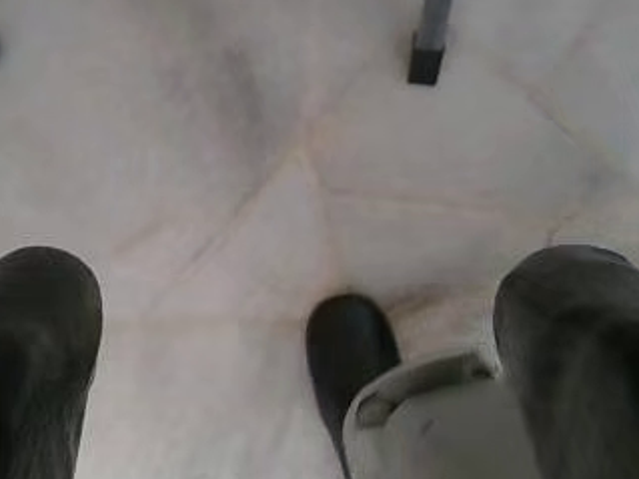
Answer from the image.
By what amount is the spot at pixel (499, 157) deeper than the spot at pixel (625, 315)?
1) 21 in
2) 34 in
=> 1) 21 in
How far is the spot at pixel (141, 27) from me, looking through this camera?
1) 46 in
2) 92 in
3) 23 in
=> 3) 23 in
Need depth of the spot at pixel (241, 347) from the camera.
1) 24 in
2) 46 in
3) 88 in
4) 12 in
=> 1) 24 in
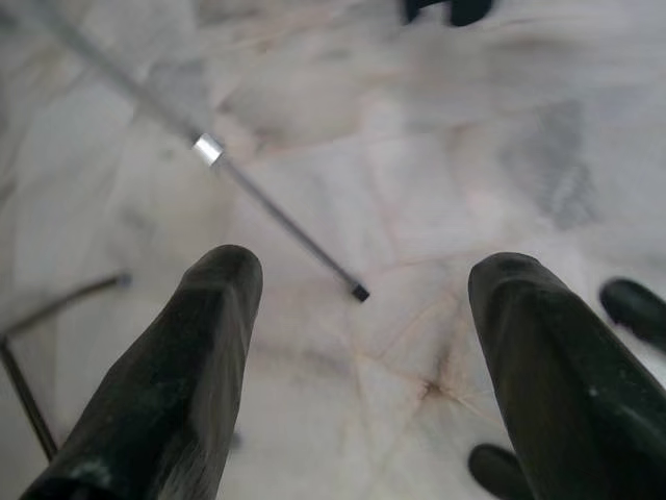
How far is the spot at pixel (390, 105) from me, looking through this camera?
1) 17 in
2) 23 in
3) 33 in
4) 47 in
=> 3) 33 in
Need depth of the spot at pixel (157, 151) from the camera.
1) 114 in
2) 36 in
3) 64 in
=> 2) 36 in
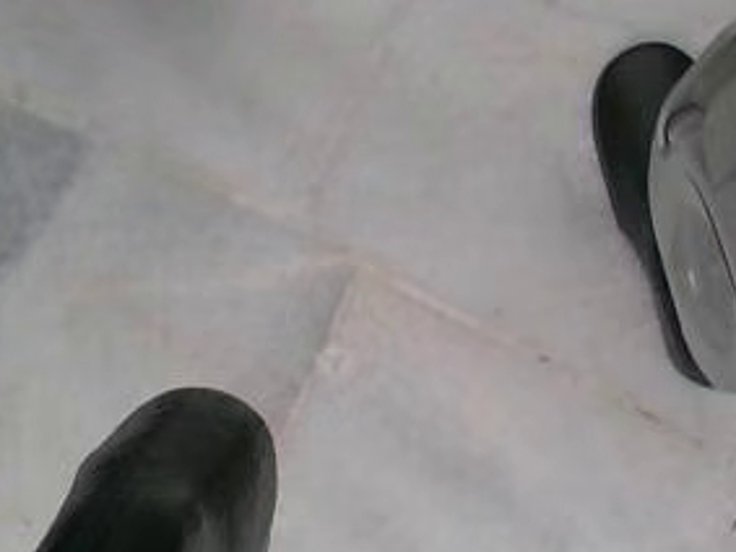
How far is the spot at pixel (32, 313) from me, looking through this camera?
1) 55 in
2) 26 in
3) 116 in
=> 2) 26 in
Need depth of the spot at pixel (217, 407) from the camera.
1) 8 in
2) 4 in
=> 2) 4 in
